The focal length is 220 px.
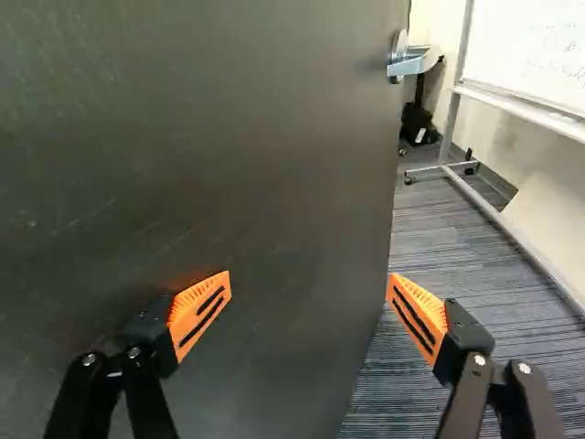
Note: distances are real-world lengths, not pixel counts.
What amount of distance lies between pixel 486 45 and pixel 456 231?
101.1cm

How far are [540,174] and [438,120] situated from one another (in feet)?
4.854

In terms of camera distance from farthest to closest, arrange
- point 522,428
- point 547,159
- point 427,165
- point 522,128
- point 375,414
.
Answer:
1. point 427,165
2. point 522,128
3. point 547,159
4. point 375,414
5. point 522,428

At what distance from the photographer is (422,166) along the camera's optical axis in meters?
1.994

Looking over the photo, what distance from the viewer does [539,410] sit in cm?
7.8

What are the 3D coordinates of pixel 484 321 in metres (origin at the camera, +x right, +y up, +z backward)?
(0.801, -0.402, -0.928)

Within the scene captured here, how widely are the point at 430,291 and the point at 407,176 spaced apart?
3.542ft

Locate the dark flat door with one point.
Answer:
[219,155]

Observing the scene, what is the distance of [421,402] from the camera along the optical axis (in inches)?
30.67

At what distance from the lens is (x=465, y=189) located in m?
1.466

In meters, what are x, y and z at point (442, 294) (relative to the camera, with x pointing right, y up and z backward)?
(0.699, -0.320, -1.061)

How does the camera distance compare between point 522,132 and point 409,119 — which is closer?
point 522,132

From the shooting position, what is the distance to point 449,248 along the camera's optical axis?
1.258m

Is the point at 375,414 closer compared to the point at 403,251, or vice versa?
the point at 375,414

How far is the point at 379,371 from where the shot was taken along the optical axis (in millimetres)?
878

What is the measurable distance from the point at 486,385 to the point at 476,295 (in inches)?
48.61

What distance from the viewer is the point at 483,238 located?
4.151ft

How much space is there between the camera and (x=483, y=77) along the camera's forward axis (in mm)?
1168
